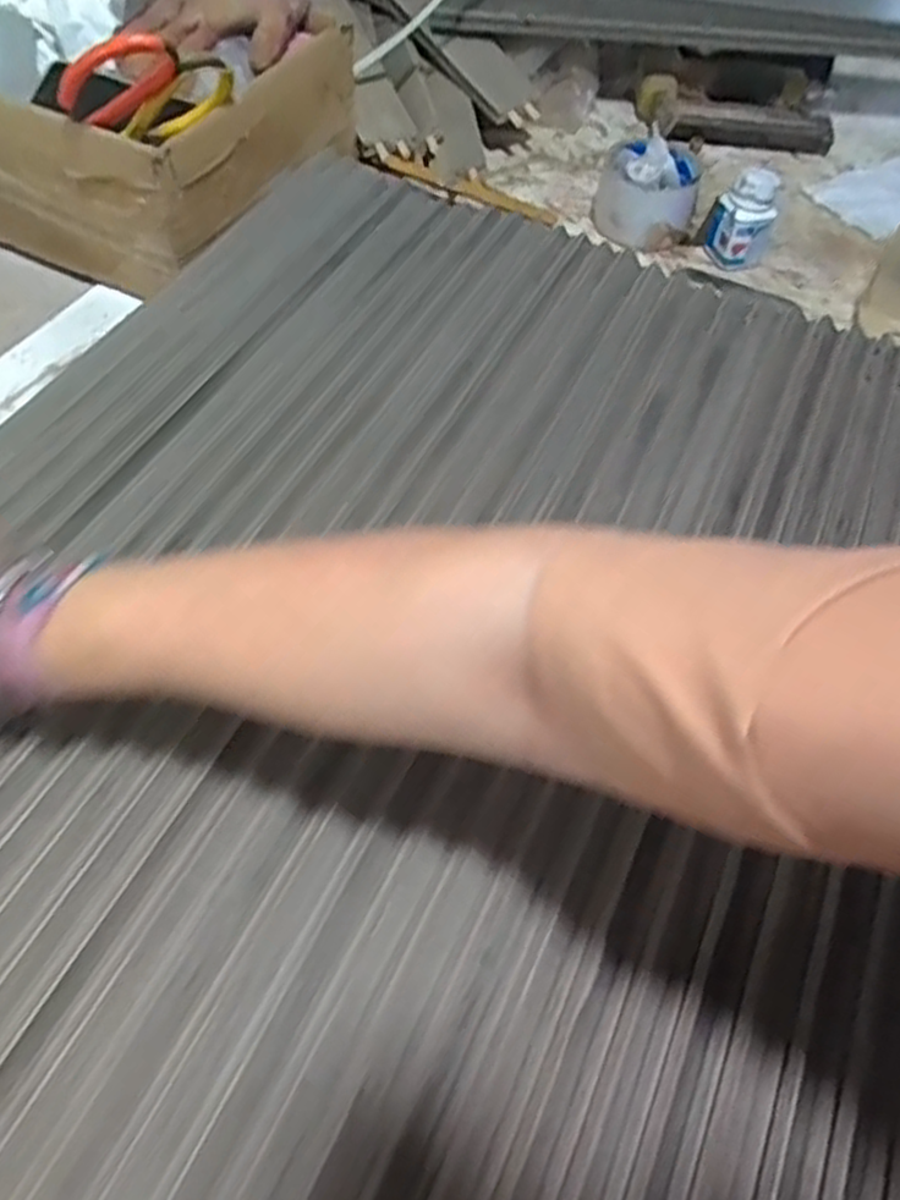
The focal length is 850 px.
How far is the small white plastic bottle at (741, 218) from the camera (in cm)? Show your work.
Opposite edges: (757, 167), (725, 269)
Physical size ≈ 9.0 cm
Size in pixels = √((757 - 725)² + (269 - 167)²) = 107 px
Distance = focal length · physical size / size in pixels = 850 · 9.0 / 107 = 71.5 cm
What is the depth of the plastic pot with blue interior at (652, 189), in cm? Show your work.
Opposite edges: (652, 127), (652, 252)
Physical size ≈ 11.0 cm
Size in pixels = 252 - 127 = 125 px
Distance = focal length · physical size / size in pixels = 850 · 11.0 / 125 = 74.8 cm
